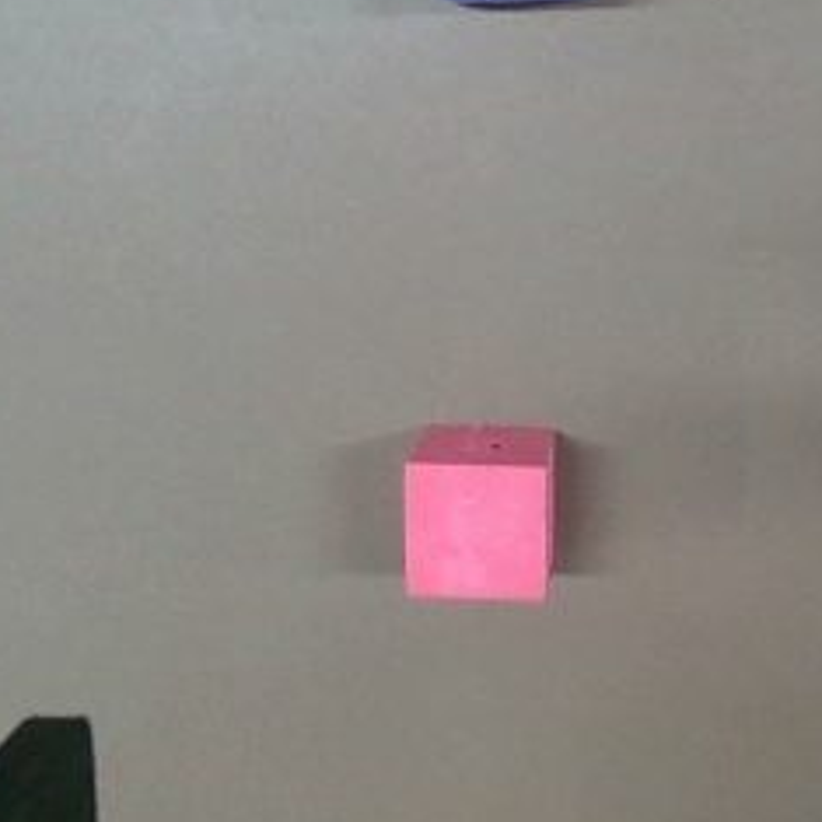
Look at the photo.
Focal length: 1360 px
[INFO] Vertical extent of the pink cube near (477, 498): 0.059 metres.
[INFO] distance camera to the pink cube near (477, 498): 0.564 metres.
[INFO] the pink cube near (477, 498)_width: 0.060 metres.
